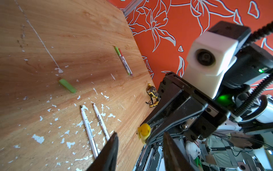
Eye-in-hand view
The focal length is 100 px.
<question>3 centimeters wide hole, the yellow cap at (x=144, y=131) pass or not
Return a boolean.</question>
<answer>true</answer>
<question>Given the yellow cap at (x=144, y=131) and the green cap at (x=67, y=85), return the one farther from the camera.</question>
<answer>That's the green cap.</answer>
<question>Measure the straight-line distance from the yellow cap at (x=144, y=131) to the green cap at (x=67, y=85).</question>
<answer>Roughly 22.6 centimeters.</answer>
